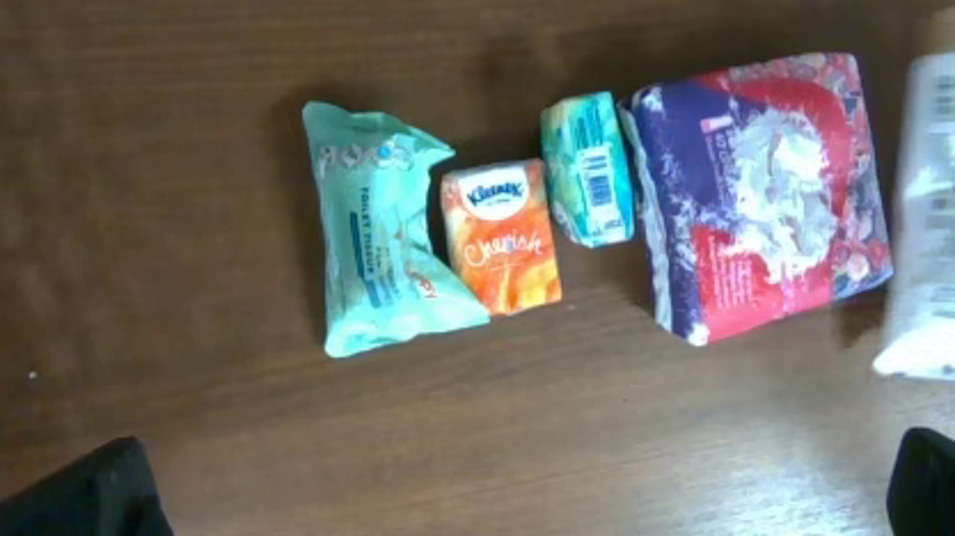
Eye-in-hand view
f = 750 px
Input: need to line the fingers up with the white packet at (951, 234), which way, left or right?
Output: right
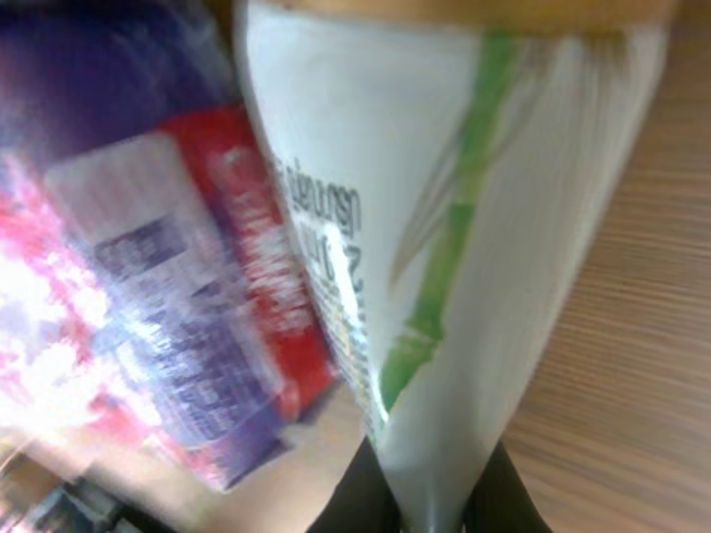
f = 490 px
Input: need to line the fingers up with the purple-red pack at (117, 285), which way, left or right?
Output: left
